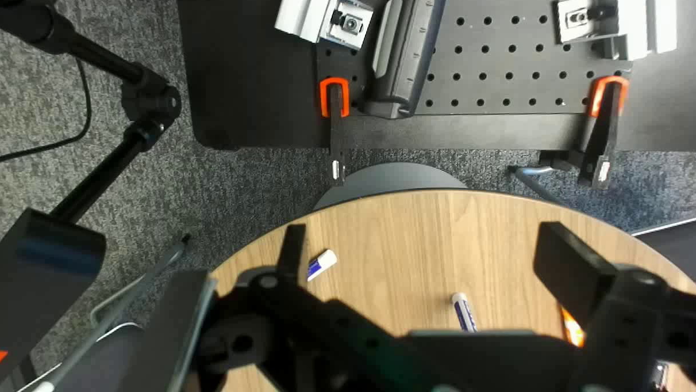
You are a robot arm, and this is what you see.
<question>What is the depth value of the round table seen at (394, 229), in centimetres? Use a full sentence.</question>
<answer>The round table seen at (394, 229) lies at roughly 53.7 cm from the camera.</answer>
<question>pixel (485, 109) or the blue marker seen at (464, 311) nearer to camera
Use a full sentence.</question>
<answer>Of pixel (485, 109) and the blue marker seen at (464, 311), the one in front from the camera's view is pixel (485, 109).</answer>
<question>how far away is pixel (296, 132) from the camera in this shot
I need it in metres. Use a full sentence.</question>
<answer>Pixel (296, 132) appears at a camera distance of 0.466 m.</answer>
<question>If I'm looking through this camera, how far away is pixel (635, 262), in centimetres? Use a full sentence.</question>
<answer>The depth of pixel (635, 262) is 53.1 cm.</answer>
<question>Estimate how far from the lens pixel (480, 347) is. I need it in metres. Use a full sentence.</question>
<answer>Measured from the camera, pixel (480, 347) is 0.094 m away.</answer>
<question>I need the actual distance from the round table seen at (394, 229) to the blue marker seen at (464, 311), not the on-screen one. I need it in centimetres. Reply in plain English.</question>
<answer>Straight-line distance, the round table seen at (394, 229) to the blue marker seen at (464, 311): 13.4 cm.</answer>
